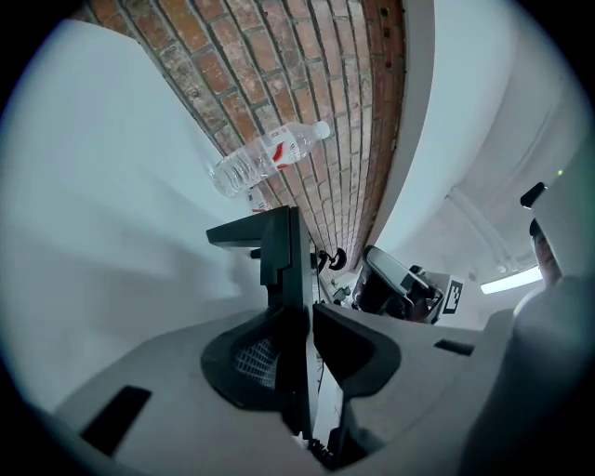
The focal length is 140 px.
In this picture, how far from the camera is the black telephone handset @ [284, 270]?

10.6cm

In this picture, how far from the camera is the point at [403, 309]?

16.2cm

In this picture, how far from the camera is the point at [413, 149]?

44.4cm

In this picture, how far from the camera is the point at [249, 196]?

40.5cm

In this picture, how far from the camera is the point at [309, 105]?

31.7cm

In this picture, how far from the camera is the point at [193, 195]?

15.4cm

